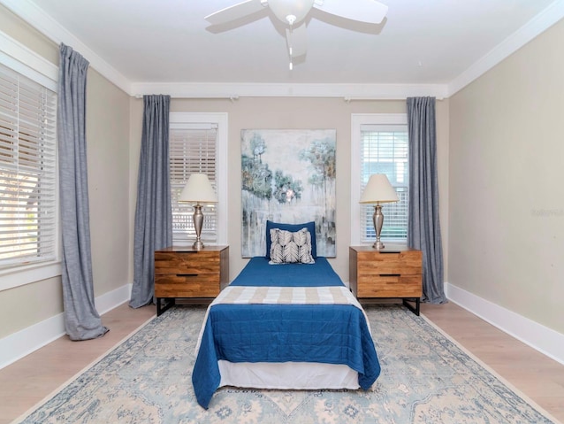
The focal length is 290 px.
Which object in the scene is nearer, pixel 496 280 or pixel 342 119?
pixel 496 280

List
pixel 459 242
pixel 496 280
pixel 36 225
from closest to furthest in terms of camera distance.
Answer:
pixel 36 225
pixel 496 280
pixel 459 242

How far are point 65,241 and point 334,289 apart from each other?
227cm

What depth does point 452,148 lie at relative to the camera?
370 cm

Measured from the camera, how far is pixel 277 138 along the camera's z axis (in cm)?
376

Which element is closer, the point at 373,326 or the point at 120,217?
the point at 373,326

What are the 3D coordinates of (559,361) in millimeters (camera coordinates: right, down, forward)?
(2055, 1108, 2171)

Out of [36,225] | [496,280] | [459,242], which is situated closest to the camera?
[36,225]

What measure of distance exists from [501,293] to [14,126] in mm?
4458

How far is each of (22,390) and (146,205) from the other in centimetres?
212

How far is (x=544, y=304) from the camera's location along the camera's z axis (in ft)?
7.75

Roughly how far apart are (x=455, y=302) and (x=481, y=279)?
1.85 ft

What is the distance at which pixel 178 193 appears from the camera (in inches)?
147

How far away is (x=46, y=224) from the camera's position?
251 centimetres

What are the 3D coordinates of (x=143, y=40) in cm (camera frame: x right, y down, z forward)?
(-132, -164, 280)

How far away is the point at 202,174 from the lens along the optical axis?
3.33m

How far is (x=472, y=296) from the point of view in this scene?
10.6 feet

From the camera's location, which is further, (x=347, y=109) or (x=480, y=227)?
(x=347, y=109)

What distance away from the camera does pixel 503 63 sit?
9.29 feet

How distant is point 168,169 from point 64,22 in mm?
1616

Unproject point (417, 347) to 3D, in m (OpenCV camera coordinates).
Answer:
(1.11, 1.11, 2.39)

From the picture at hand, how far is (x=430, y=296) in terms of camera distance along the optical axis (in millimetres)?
3554

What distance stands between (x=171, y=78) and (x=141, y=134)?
0.78 m
